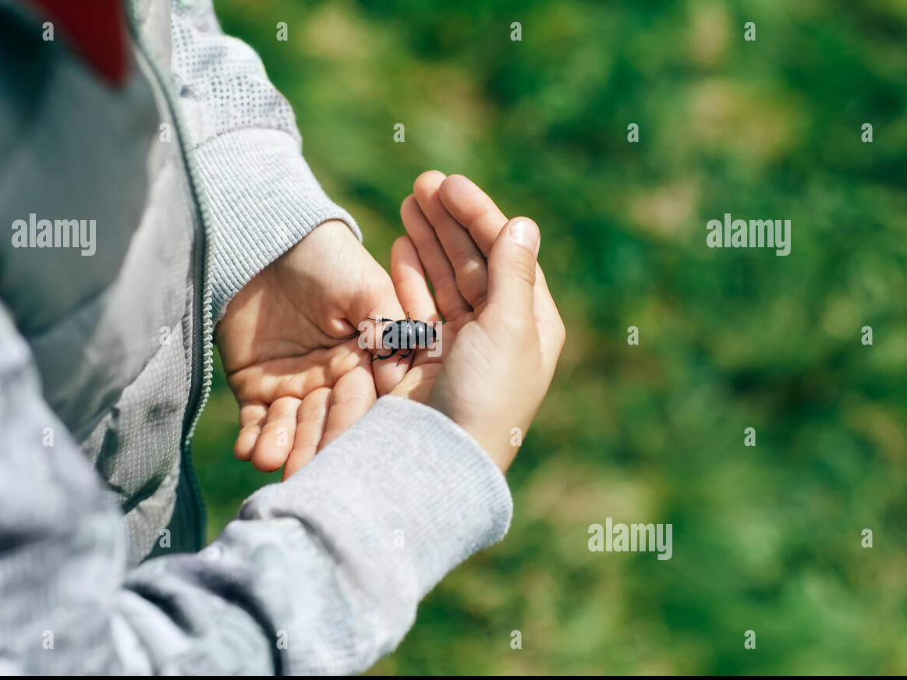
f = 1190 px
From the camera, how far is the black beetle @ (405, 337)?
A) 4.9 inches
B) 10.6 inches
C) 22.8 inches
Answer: C)
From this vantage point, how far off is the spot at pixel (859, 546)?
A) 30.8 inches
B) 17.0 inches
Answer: A)
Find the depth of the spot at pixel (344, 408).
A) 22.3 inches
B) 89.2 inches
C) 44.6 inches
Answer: A)
